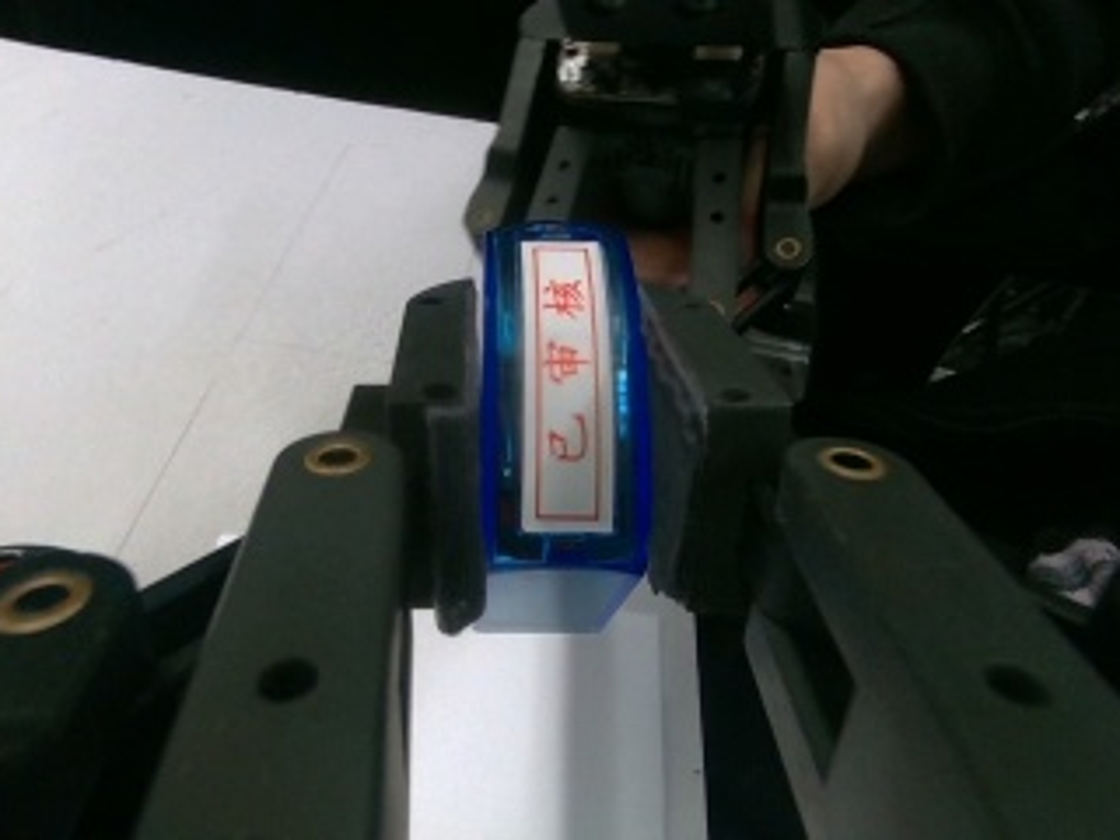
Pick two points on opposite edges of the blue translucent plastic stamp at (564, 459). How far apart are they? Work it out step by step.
Real span ≈ 6.0 cm
Edges: (562, 629), (568, 227)
Apparent span = √((568 − 562)² + (629 − 227)²) = 402 px
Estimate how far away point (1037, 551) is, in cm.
31.9
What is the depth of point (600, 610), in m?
0.112
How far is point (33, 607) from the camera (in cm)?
6.2
